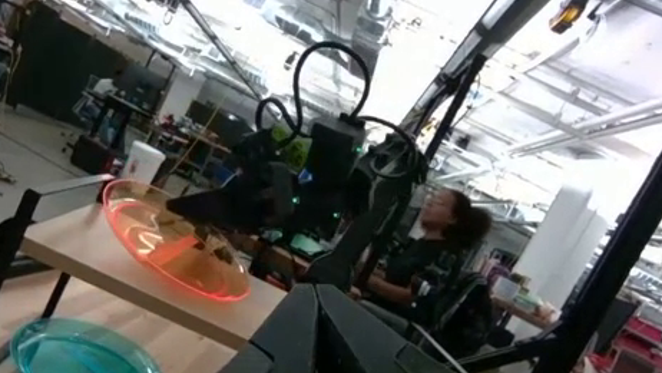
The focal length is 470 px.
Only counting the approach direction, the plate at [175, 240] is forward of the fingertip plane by 35 centimeters.
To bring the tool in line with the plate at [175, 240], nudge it left.
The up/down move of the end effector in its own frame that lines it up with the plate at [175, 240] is 12 centimeters down.
